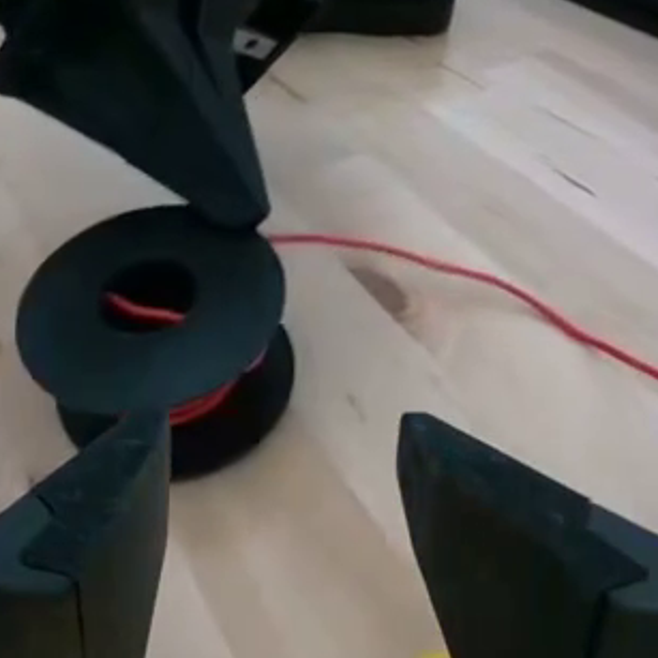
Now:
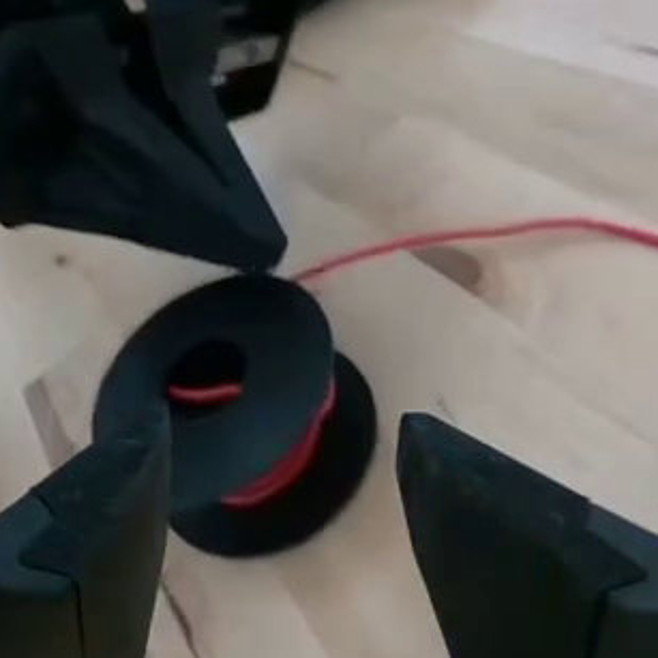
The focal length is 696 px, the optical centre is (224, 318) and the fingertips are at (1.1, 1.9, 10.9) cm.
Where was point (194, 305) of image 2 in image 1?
[158, 227]
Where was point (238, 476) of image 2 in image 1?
[154, 397]
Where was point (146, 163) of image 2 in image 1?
[176, 83]
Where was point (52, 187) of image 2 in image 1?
[61, 75]
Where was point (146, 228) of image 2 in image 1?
[144, 145]
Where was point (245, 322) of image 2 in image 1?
[205, 259]
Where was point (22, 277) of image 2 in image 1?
out of view
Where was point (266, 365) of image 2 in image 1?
[215, 306]
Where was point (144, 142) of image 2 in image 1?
[181, 62]
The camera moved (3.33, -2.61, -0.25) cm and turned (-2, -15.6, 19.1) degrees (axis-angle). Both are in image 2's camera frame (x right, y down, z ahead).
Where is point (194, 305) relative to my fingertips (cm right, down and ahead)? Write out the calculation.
Match in image 1: (158, 227)
Lens distortion: small
Without the rotation = (158, 227) rotated by (2, 15.6, -19.1) degrees = (315, 197)
Disparity in x = 315 - 194 = 121 px
Pixels from centre = 315 - 224 = 91 px
Depth = (focal length * move right - pixels from centre * move ahead) / disparity = (696 * 3.33 - 91 * (-0.25)) / 121 = (2317.68 - (-22.75)) / 121 = 2340.43 / 121 = 19.3 cm
Right of the camera = (x - centre x) * depth / focal length = (194 - 224) * 19.3 / 696 = -0.8 cm
Down from the camera = (y - centre y) * depth / focal length = (305 - 318) * 19.3 / 696 = -0.4 cm
From the fingertips = (right, down, depth) - fingertips = (-0.8, -0.4, 19.3) - (1.1, 1.9, 10.9) = (-1.9, -2.3, 8.4) cm
Between the fingers? no
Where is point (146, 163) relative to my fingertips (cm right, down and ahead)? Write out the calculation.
Match in image 1: (176, 83)
Lens distortion: small
Without the rotation = (176, 83) rotated by (2, 15.6, -19.1) degrees = (284, 53)
Disparity in x = 284 - 146 = 138 px
Pixels from centre = 284 - 224 = 60 px
Depth = (focal length * move right - pixels from centre * move ahead) / disparity = (696 * 3.33 - 60 * (-0.25)) / 138 = (2317.68 - (-15)) / 138 = 2332.68 / 138 = 16.9 cm
Right of the camera = (x - centre x) * depth / focal length = (146 - 224) * 16.9 / 696 = -1.9 cm
Down from the camera = (y - centre y) * depth / focal length = (163 - 318) * 16.9 / 696 = -3.8 cm
From the fingertips = (right, down, depth) - fingertips = (-1.9, -3.8, 16.9) - (1.1, 1.9, 10.9) = (-3.0, -5.7, 6.0) cm
Between the fingers? no
